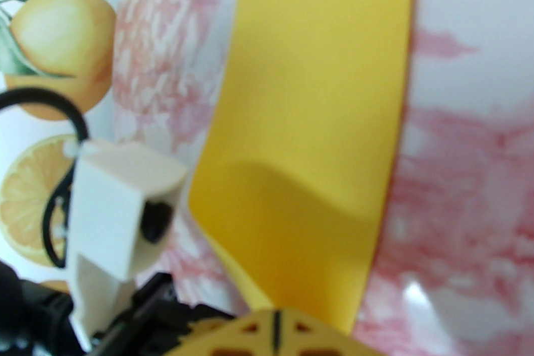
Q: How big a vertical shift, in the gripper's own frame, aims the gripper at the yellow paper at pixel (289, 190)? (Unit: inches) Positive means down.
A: -0.6
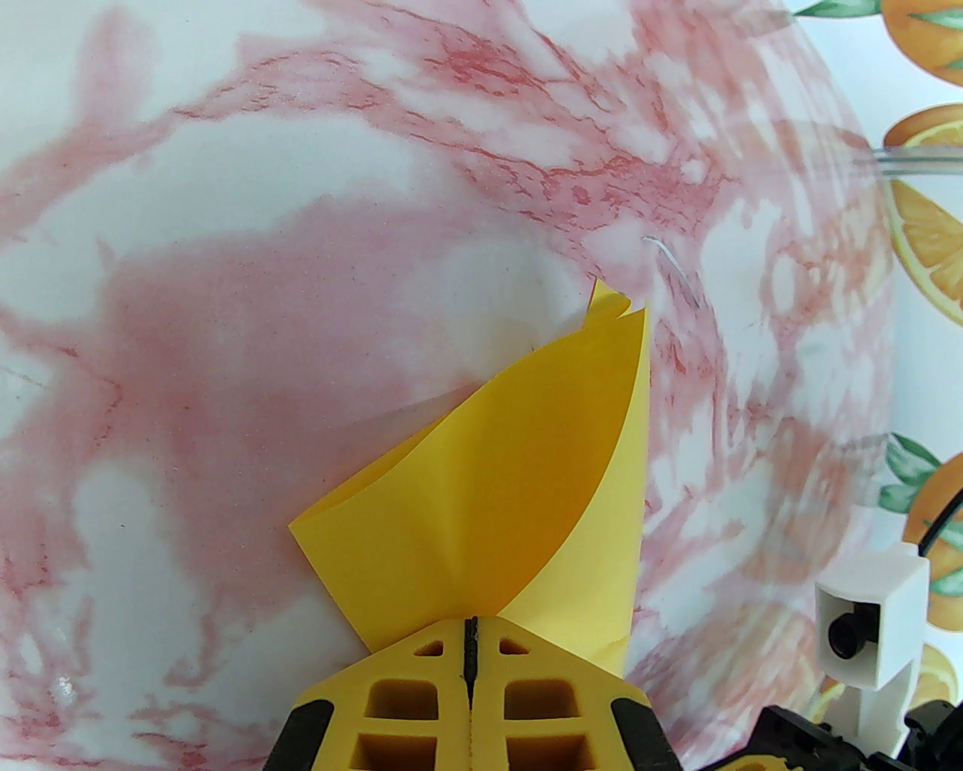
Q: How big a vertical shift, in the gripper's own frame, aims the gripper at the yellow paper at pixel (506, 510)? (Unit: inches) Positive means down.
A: -0.9
